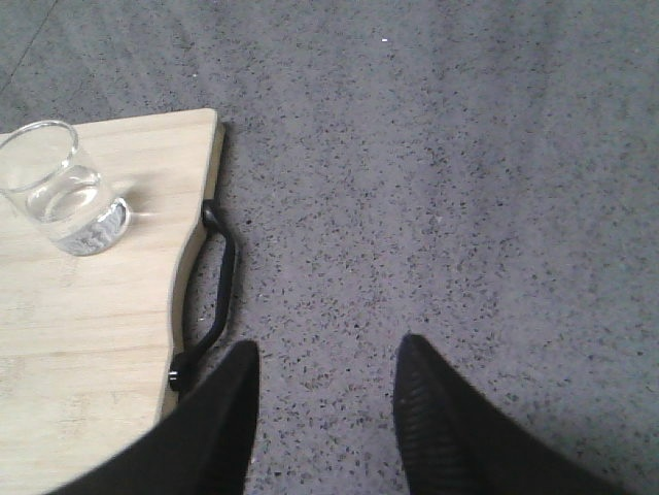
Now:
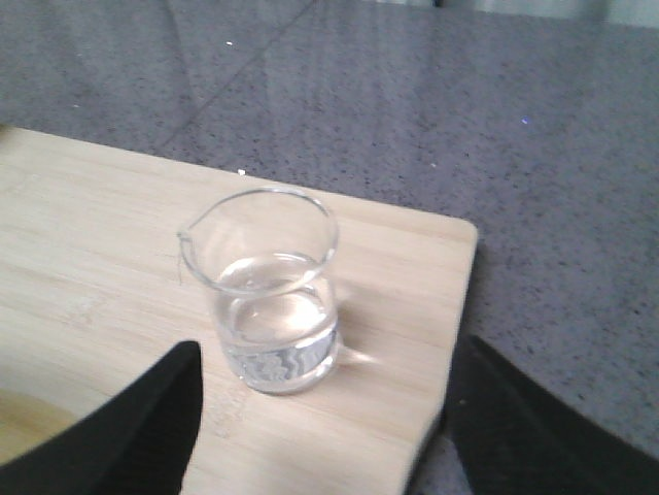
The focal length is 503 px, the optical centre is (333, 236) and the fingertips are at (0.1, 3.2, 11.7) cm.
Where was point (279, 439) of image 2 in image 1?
[101, 274]
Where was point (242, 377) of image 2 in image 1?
[71, 252]
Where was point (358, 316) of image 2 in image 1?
[141, 192]
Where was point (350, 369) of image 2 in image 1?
[140, 224]
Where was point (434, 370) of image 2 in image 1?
[191, 205]
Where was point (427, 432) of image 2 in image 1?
[189, 238]
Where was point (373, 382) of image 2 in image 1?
[154, 225]
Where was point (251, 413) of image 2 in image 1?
[81, 268]
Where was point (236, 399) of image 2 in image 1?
[70, 265]
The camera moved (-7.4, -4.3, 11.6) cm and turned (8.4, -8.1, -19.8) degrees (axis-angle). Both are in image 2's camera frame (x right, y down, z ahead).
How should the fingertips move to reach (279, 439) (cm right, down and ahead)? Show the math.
In image 1: (101, 274)
Lens distortion: small
Without the rotation = (101, 274) rotated by (-8.4, 8.1, 19.8) degrees = (168, 278)
Shift in y = 278 - 439 = -161 px
Pixels from centre = 278 - 236 = 42 px
Depth = (focal length * move down - pixels from centre * move ahead) / shift = (503 * (-4.3) - 42 * 11.6) / (-161) = (-2162.9 - 487.2) / (-161) = -2650.1 / (-161) = 16.5 cm
Right of the camera = (x - centre x) * depth / focal length = (279 - 333) * 16.5 / 503 = -1.8 cm
Down from the camera = (y - centre y) * depth / focal length = (439 - 236) * 16.5 / 503 = 6.7 cm
Offset = (right, down, depth) - fingertips = (-1.8, 6.7, 16.5) - (0.1, 3.2, 11.7) = (-1.9, 3.5, 4.8) cm
Between the fingers? no
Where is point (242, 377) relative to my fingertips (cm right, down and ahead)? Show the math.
In image 1: (71, 252)
Lens distortion: small
Without the rotation = (71, 252) rotated by (-8.4, 8.1, 19.8) degrees = (151, 249)
Shift in y = 249 - 377 = -128 px
Pixels from centre = 249 - 236 = 13 px
Depth = (focal length * move down - pixels from centre * move ahead) / shift = (503 * (-4.3) - 13 * 11.6) / (-128) = (-2162.9 - 150.8) / (-128) = -2313.7 / (-128) = 18.1 cm
Right of the camera = (x - centre x) * depth / focal length = (242 - 333) * 18.1 / 503 = -3.3 cm
Down from the camera = (y - centre y) * depth / focal length = (377 - 236) * 18.1 / 503 = 5.1 cm
Offset = (right, down, depth) - fingertips = (-3.3, 5.1, 18.1) - (0.1, 3.2, 11.7) = (-3.4, 1.9, 6.4) cm
Between the fingers? no
